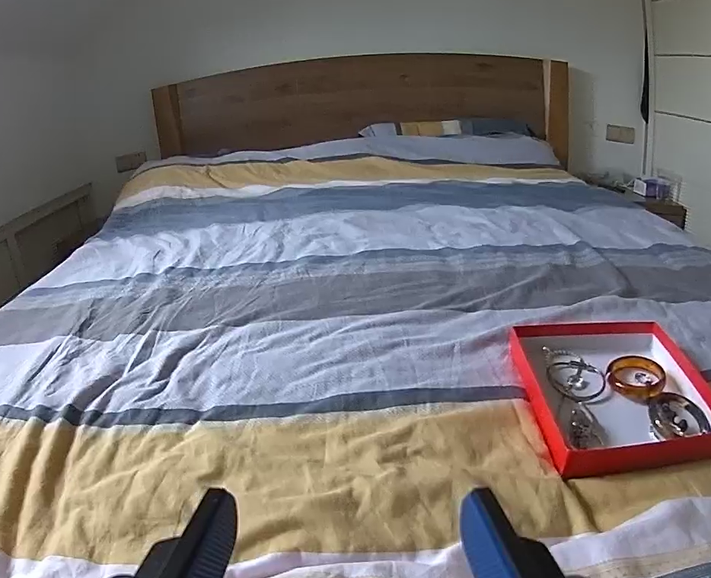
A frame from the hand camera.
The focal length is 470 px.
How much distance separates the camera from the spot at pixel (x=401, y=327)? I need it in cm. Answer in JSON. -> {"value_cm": 60.4}
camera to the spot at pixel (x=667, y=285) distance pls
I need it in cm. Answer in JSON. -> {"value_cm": 68.2}
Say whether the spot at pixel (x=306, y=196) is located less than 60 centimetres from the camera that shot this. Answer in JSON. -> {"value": false}
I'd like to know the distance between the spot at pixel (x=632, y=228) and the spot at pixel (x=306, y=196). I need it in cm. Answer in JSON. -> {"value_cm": 90.8}
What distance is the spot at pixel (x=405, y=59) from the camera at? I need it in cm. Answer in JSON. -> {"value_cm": 186.2}
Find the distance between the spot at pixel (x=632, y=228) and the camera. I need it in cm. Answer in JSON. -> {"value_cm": 98.3}
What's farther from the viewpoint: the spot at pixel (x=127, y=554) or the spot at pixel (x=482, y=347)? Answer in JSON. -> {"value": "spot at pixel (x=482, y=347)"}
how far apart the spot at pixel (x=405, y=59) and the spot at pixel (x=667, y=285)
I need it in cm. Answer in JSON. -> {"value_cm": 157.1}
